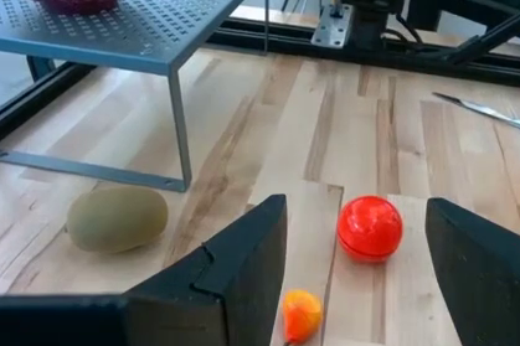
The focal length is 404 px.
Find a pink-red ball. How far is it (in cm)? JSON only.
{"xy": [369, 226], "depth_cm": 31.7}
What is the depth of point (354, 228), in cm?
31.9
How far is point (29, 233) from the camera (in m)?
0.33
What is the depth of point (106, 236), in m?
0.30
